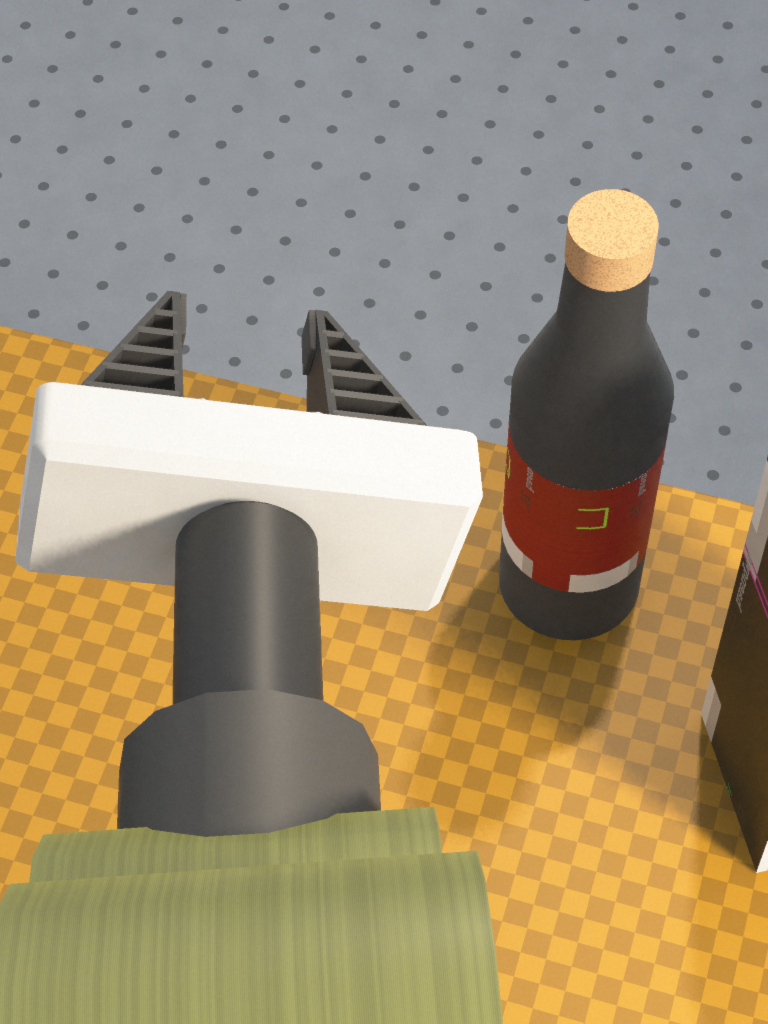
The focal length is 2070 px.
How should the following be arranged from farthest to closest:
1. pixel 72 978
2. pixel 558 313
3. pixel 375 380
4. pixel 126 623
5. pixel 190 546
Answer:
pixel 126 623
pixel 558 313
pixel 375 380
pixel 190 546
pixel 72 978

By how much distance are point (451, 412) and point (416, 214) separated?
257mm

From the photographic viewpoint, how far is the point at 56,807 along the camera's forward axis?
2.709 feet

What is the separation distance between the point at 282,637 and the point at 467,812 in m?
0.288

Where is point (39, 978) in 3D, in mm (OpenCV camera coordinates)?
(-65, 88, 391)

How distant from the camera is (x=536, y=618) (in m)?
0.856

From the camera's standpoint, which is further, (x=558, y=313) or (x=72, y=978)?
(x=558, y=313)

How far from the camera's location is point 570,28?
2320mm

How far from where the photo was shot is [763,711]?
2.461 ft

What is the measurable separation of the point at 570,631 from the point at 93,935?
1.565 feet

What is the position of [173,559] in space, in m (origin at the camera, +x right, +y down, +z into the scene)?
(-0.061, 0.014, 0.604)

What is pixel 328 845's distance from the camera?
0.488 meters

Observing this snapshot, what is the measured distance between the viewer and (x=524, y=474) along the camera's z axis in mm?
780

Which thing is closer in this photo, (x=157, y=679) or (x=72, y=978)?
(x=72, y=978)

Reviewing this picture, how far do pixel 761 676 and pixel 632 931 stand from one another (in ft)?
0.397

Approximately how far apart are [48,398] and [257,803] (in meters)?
0.141

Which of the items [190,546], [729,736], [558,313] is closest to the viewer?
[190,546]

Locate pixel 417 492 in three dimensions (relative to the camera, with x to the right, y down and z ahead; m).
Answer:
(0.010, -0.006, 0.588)

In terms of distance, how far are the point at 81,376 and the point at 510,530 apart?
231mm

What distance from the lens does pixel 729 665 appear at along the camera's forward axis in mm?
784

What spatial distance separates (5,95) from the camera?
227.6 centimetres

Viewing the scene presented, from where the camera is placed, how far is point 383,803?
825mm
